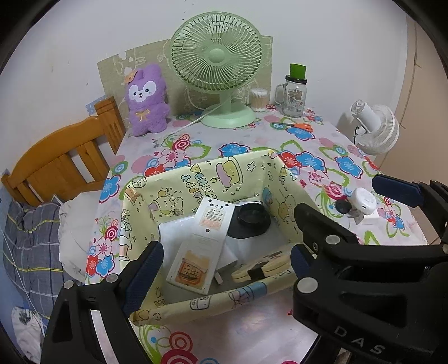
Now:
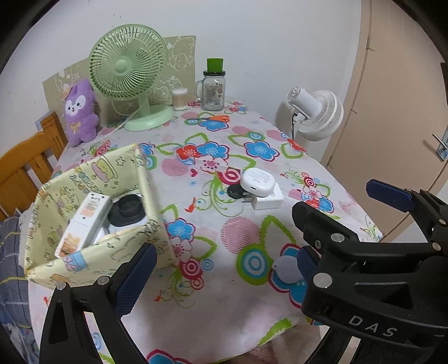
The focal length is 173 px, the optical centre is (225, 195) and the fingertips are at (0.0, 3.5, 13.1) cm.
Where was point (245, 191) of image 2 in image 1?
[355, 209]
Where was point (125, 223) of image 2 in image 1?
[246, 235]
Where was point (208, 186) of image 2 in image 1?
[319, 199]
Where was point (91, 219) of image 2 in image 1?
[220, 233]
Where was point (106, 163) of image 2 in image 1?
[235, 166]
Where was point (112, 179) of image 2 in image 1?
[236, 184]
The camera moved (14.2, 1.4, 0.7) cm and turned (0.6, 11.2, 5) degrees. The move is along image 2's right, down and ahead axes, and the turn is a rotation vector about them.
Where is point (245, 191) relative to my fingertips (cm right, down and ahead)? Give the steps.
In image 1: (355, 209)
Lens distortion: too large to triangulate
Depth by eye ≈ 28.6 cm
Right of the camera = (x − centre x) × depth ÷ focal length = (245 − 225) × 28.6 ÷ 173 = 3.3 cm
Down from the camera = (y − centre y) × depth ÷ focal length = (191 − 195) × 28.6 ÷ 173 = -0.7 cm
From the fingertips = (right, down, depth) − fingertips = (3.3, -0.7, 28.6) − (0.0, 3.5, 13.1) = (3.3, -4.2, 15.5) cm
If I closed now, would that point be between the fingertips? no
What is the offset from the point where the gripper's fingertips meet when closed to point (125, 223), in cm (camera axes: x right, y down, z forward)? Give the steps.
In image 1: (246, 235)
Lens distortion: too large to triangulate
Depth by eye ≈ 22.5 cm
Right of the camera ≈ -15.0 cm
Down from the camera ≈ 4.2 cm
From the fingertips = (right, down, depth) − fingertips = (-15.0, 4.2, 22.5) − (0.0, 3.5, 13.1) = (-15.0, 0.7, 9.4) cm
If I closed now, would that point be between the fingertips? no
